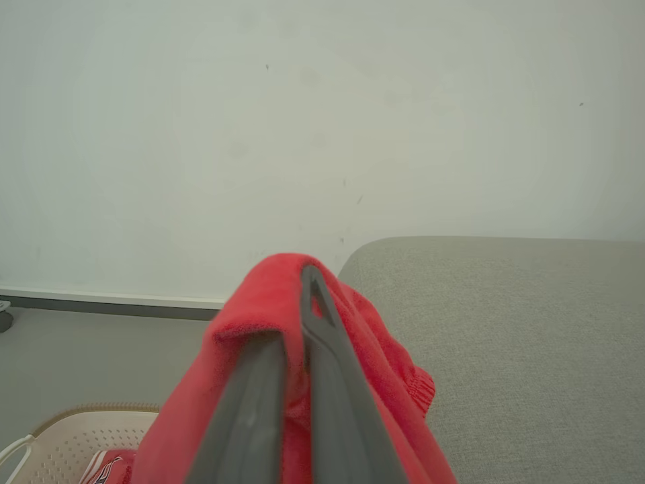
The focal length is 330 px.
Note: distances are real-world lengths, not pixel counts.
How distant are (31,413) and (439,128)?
0.966 m

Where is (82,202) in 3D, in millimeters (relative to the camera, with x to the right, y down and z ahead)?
(-544, -90, 709)

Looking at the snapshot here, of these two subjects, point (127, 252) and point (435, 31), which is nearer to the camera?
point (435, 31)

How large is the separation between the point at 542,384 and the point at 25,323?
1.104 m

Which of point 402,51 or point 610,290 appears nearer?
point 610,290

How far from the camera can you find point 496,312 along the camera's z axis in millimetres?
352

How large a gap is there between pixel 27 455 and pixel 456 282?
0.625 meters

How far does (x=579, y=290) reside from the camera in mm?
379

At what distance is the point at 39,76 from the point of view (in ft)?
1.984

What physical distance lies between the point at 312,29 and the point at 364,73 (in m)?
0.111

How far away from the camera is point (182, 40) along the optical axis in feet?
1.892

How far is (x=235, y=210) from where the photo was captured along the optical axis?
0.702m

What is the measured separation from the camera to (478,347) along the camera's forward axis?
31.2cm

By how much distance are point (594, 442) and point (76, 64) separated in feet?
2.951

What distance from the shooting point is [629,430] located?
226mm

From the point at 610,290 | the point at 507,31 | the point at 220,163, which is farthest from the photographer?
the point at 220,163

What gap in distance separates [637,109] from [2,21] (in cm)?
116.3

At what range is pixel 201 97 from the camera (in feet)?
2.012

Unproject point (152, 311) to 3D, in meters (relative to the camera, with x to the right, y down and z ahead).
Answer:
(-0.451, 0.183, 0.825)

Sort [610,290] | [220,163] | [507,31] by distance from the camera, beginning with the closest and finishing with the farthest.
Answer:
1. [610,290]
2. [507,31]
3. [220,163]

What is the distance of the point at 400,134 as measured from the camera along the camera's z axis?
62.4 centimetres

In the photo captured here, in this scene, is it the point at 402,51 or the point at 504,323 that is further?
the point at 402,51

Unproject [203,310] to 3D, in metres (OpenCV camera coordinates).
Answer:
(-0.309, 0.177, 0.815)
